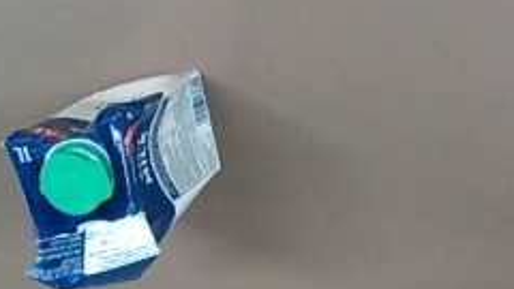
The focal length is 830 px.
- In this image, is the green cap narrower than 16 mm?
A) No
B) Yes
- A
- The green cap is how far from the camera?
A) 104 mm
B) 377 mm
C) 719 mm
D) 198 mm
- B
